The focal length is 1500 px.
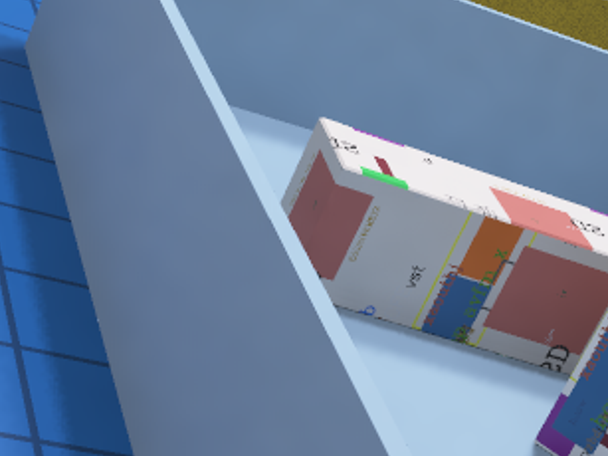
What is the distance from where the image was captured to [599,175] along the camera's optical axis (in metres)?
0.671

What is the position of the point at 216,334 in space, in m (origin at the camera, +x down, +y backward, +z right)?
(0.023, -0.332, -0.019)

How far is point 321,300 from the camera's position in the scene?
0.295 meters

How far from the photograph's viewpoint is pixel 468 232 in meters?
0.472

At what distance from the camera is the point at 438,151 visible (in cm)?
64.3

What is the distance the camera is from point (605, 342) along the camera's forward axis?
1.419 ft

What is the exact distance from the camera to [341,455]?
0.873ft

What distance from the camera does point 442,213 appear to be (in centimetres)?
46.7

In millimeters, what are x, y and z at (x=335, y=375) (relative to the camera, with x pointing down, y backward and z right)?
(27, -275, 6)

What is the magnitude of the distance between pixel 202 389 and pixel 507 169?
35.0 centimetres

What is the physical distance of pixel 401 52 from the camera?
61.5 cm

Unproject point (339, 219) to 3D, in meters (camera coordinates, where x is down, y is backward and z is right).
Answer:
(-0.003, -0.461, 0.011)

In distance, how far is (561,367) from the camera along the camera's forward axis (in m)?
0.503
